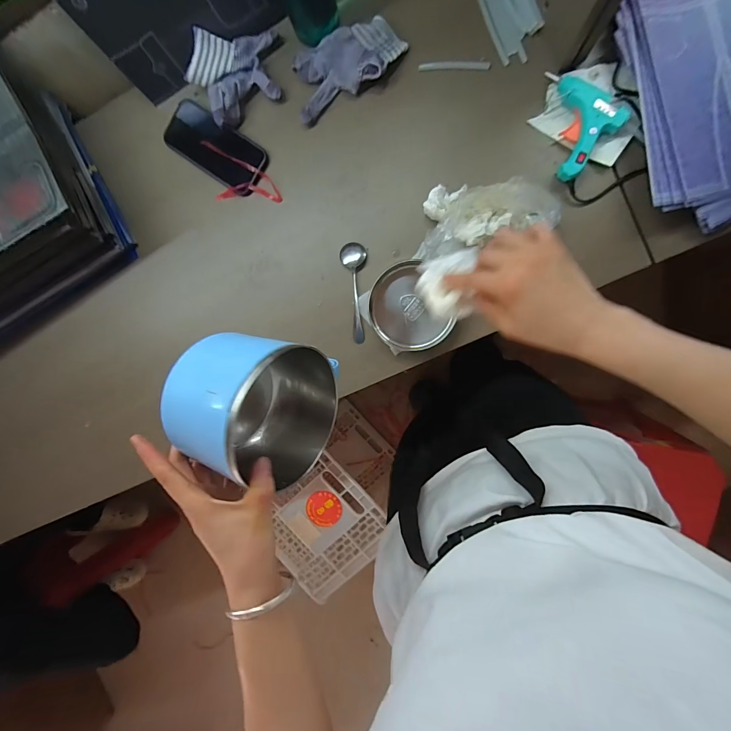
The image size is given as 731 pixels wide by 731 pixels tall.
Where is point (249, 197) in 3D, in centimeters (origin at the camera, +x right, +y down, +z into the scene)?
(-18.9, -27.2, 57.4)

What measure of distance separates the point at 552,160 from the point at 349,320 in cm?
37.7

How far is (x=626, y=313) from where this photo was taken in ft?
0.924

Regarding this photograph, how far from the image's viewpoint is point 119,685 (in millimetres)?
1635

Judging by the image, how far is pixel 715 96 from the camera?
1.547 feet

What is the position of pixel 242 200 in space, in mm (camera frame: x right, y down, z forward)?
(-201, -270, 577)

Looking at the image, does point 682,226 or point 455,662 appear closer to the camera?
point 455,662

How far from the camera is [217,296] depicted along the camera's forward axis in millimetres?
601

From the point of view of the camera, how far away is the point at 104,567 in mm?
1381

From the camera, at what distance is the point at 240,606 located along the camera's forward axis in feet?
0.978

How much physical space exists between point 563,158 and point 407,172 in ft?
0.737

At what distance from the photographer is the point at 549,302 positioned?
28.6 cm

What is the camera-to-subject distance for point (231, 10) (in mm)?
509

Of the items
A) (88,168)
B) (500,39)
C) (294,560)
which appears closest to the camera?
(500,39)

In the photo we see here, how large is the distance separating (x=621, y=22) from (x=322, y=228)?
0.477 metres

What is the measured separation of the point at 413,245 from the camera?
0.550 metres

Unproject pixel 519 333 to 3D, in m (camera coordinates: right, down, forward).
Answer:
(0.137, -0.029, 0.314)

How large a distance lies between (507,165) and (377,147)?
198 mm

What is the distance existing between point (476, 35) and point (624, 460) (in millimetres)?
606

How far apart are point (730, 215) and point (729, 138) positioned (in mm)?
102

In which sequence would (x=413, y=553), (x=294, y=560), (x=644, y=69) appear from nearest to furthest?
1. (x=413, y=553)
2. (x=644, y=69)
3. (x=294, y=560)

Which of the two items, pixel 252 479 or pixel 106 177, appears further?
pixel 106 177

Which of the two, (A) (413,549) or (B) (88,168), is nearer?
(A) (413,549)
